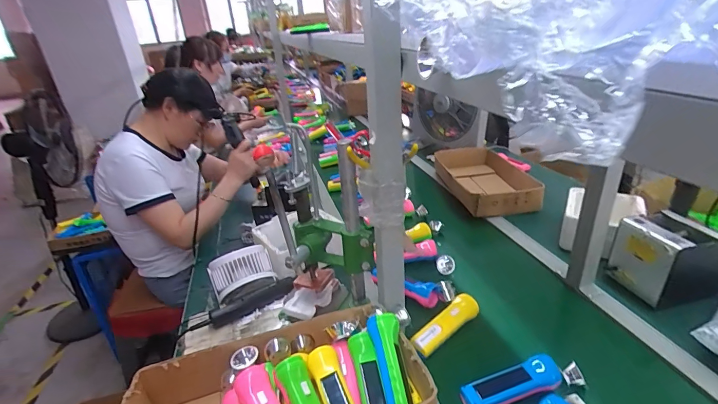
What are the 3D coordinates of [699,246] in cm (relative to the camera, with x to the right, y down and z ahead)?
(62.4, 8.2, 68.1)

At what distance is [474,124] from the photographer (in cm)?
145.1

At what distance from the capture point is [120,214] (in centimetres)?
107.0

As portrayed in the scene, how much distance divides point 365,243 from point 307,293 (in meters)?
0.207

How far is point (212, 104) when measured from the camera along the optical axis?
1112mm

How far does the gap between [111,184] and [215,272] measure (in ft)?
1.486

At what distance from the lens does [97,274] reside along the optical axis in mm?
1625

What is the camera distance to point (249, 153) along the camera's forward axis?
3.505 ft

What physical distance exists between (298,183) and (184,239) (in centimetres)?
58.5

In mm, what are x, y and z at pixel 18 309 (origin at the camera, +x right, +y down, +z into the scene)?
(-1931, 611, 2106)

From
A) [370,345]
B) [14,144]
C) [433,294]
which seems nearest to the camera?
[370,345]

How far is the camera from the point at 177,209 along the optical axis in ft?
3.503

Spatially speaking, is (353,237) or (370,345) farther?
(353,237)

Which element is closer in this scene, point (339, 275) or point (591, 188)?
point (591, 188)

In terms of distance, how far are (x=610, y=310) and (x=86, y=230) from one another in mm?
1762

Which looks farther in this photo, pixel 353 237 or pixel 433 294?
pixel 433 294

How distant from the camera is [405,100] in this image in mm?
1922

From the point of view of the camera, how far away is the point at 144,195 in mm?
1009

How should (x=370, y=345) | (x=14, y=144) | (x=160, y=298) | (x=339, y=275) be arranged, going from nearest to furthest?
(x=370, y=345) < (x=339, y=275) < (x=160, y=298) < (x=14, y=144)

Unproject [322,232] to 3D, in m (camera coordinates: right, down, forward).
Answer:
(-0.072, 0.060, 0.725)

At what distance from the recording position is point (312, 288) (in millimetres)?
762

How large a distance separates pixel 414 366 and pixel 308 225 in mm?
309

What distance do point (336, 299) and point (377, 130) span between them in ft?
1.293
